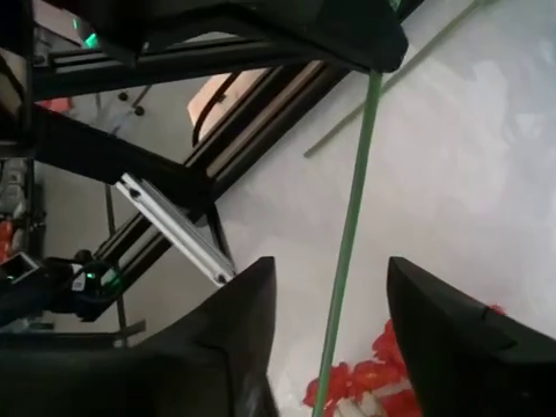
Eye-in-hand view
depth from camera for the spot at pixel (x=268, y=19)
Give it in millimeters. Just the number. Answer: 106
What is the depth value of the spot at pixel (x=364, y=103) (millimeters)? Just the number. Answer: 323
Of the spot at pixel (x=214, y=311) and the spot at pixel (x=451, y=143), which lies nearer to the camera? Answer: spot at pixel (x=214, y=311)
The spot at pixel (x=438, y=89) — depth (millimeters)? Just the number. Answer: 278
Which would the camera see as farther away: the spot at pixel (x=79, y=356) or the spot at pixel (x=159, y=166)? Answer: spot at pixel (x=159, y=166)
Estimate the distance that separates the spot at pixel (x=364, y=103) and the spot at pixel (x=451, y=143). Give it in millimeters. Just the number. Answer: 90
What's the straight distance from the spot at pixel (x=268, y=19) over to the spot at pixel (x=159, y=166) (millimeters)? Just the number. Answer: 287
